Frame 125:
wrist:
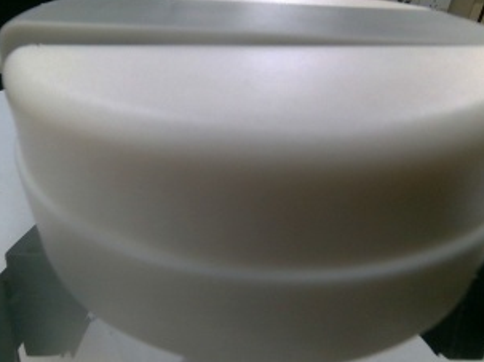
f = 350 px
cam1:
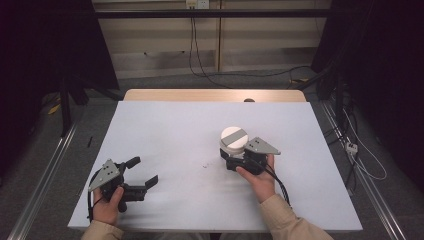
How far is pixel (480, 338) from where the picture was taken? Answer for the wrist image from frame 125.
3.1 inches

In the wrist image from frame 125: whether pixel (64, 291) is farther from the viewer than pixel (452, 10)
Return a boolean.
False

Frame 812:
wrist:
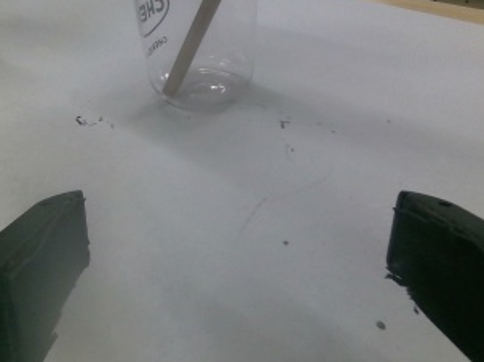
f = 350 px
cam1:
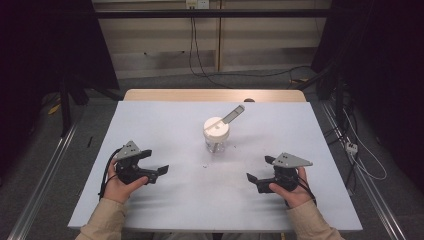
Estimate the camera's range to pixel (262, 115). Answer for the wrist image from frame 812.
9.1 inches

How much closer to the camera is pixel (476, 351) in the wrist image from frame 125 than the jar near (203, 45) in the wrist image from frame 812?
4.9 inches

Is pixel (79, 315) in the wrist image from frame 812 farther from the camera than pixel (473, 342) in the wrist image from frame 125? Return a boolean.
True

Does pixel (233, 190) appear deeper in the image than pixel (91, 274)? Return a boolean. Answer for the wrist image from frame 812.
True

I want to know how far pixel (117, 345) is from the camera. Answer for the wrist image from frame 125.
6.1 inches

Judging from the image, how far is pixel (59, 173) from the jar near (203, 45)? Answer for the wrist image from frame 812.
4.4 inches

